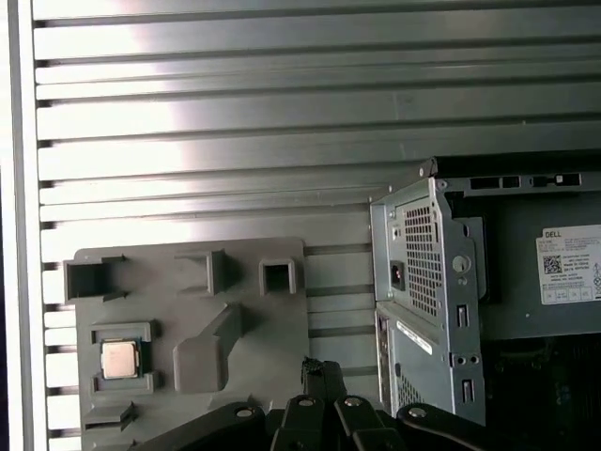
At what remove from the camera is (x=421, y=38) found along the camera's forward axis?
37.0cm

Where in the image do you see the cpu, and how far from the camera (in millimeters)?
(118, 357), 334 millimeters

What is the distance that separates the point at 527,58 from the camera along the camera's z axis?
0.373 m

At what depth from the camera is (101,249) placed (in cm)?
35.3

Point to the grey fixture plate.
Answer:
(189, 413)

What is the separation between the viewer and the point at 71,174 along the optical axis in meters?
0.359

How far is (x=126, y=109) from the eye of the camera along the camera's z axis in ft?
1.187

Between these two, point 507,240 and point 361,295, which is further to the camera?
point 361,295

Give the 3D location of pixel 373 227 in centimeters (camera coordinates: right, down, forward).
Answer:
(6.9, -0.2, 35.5)

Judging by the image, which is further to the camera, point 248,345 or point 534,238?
point 248,345

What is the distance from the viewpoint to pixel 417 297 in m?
0.276

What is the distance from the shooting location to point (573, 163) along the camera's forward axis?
19.8 centimetres

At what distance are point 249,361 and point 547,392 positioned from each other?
0.283 meters

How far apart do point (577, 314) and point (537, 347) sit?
15.6 centimetres

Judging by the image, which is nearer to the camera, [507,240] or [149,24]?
[507,240]

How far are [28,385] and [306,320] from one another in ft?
0.898

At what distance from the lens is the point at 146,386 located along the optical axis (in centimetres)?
33.6

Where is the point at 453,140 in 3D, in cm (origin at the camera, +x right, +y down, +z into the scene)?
(15.2, -8.9, 36.8)

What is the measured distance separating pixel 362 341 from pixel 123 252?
245 mm
